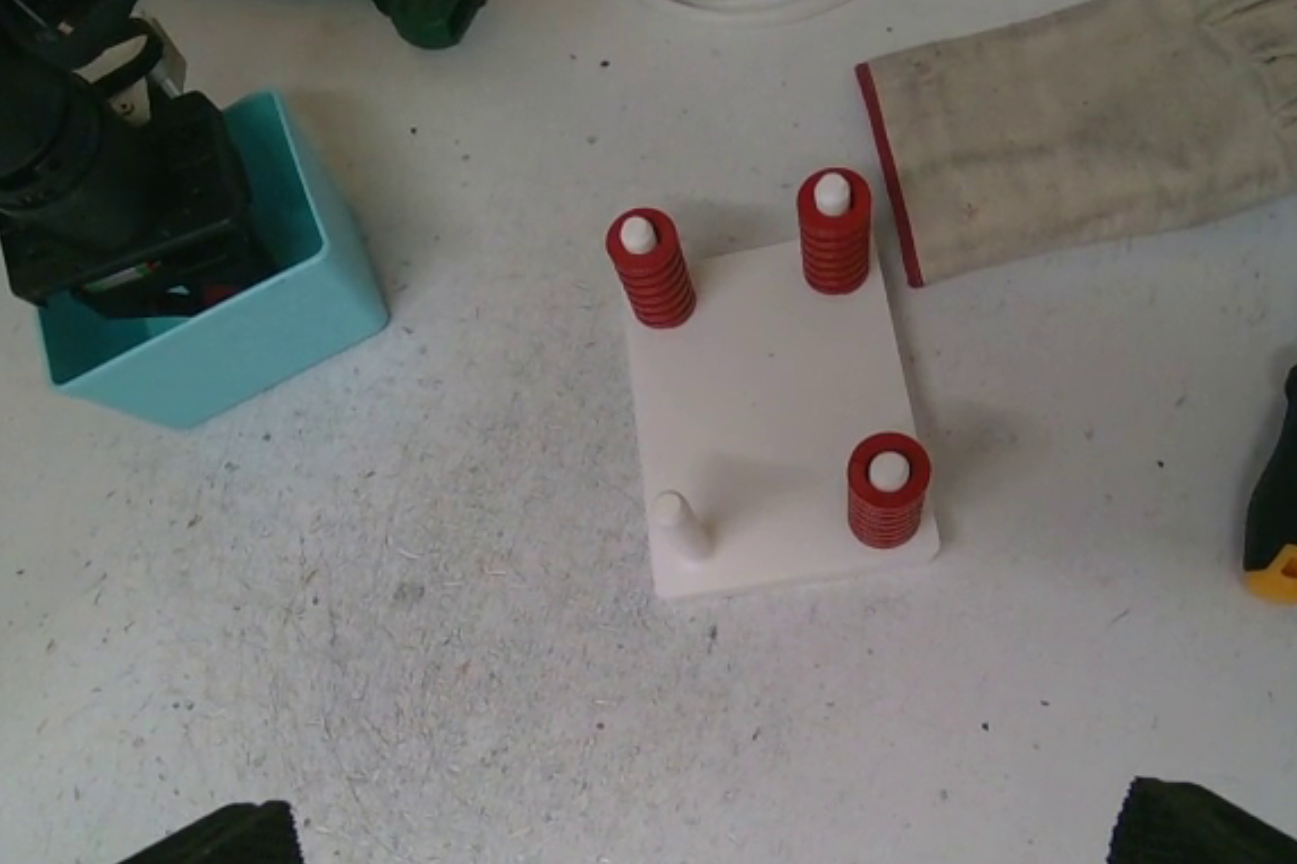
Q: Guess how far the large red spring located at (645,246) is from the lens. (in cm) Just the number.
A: 36.0
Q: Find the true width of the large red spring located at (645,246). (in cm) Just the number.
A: 2.7
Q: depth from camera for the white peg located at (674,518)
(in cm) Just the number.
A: 32.3
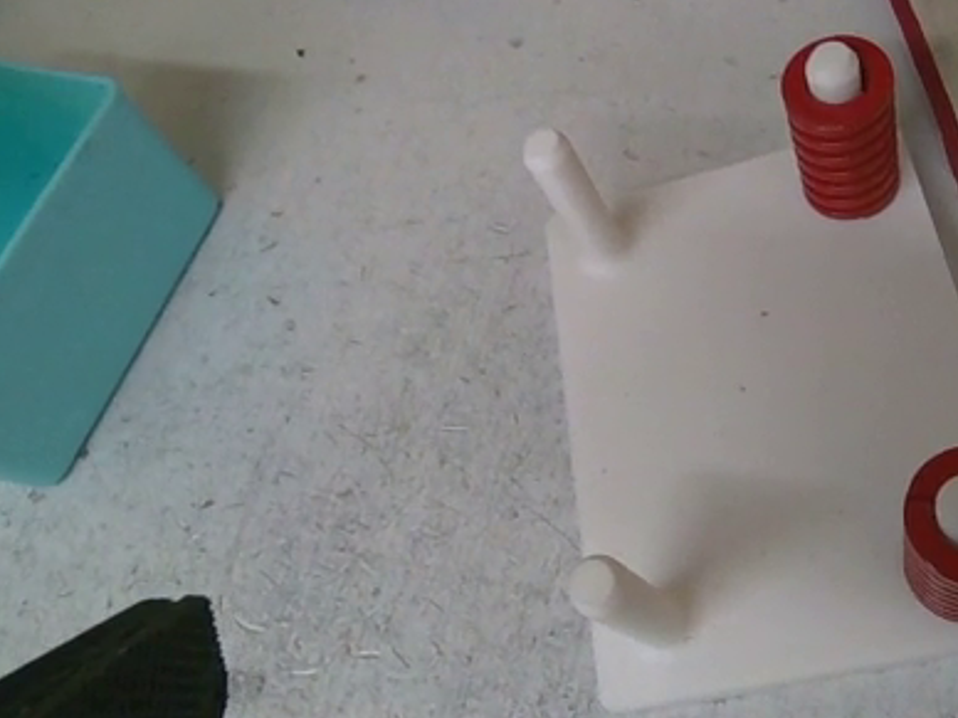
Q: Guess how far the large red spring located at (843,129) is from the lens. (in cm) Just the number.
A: 25.4
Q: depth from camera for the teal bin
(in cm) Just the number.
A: 31.5
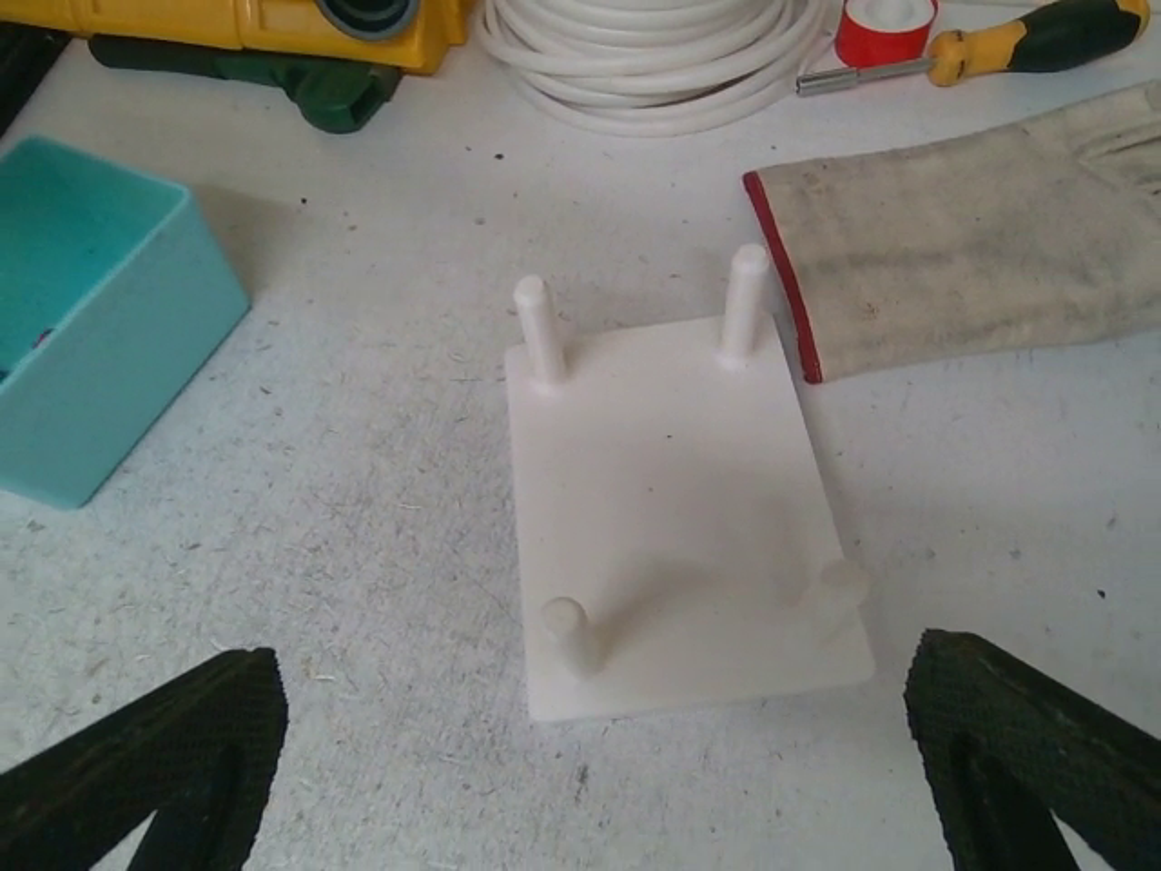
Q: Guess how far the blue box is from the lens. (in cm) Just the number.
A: 28.3
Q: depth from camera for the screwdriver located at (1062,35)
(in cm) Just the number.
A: 36.8
